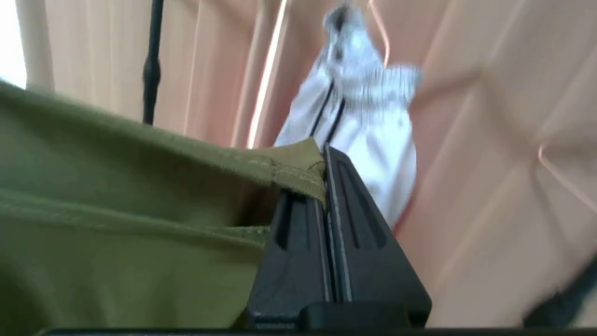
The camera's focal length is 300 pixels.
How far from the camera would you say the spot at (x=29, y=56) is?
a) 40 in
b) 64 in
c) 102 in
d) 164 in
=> a) 40 in
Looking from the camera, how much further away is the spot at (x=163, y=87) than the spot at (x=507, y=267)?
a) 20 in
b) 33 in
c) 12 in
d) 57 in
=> c) 12 in
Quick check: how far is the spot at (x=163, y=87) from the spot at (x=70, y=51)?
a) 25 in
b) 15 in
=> b) 15 in
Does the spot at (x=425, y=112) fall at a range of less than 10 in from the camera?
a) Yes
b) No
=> b) No
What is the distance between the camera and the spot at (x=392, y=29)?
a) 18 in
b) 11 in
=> a) 18 in
